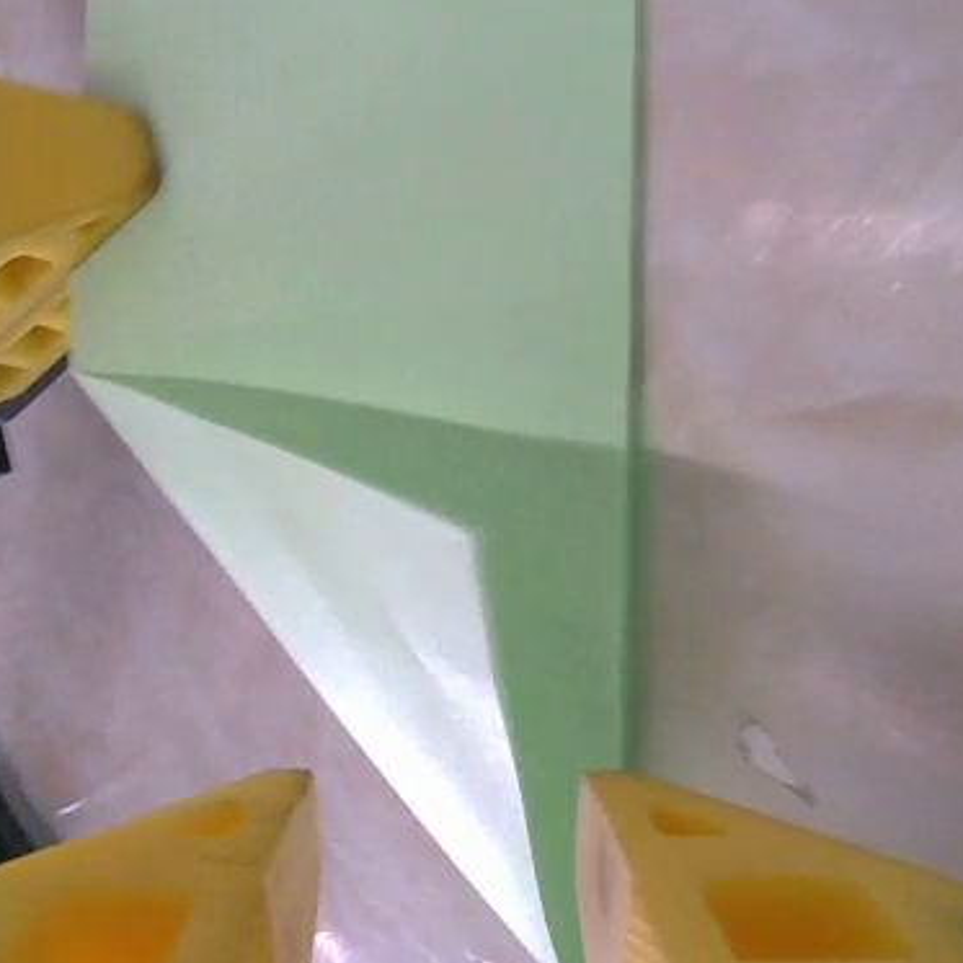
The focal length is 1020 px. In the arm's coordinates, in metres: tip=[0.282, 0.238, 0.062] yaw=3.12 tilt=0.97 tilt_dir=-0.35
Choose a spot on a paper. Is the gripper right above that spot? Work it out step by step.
Paper: at (365, 11)
Going straight down, the gripper lands at: (799, 676)
Error right in the picture ≈ -0.079 m
Error up in the picture ≈ 0.089 m
Picture right, in the arm's axes = (cos(yaw), sin(yaw)) = (cos(3.12), sin(3.12)) = (-1.000, 0.022)
Picture up, in the arm's axes = (-sin(yaw), cos(yaw)) = (-0.022, -1.000)
Move = error right × picture right + error up × picture up = -0.079 × (-1.000, 0.022) + 0.089 × (-0.022, -1.000) = (0.077, -0.091) m
Target = tip + move = (0.282, 0.238) + (0.077, -0.091) = (0.359, 0.147) m
Distance to move = √(0.077² + (-0.091)²) = 0.119 m
Lined up (within 0.02 m)? 0.119 ≥ 0.02, so no
